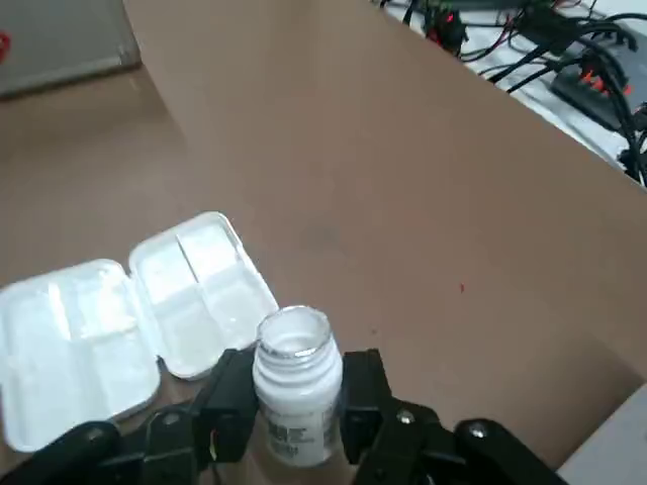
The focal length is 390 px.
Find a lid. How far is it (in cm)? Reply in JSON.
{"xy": [205, 297], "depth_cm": 25.5}
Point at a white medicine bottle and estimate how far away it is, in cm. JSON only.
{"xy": [297, 359], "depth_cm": 11.6}
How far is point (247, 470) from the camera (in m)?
0.214
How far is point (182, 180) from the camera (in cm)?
34.1
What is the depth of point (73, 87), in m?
0.412
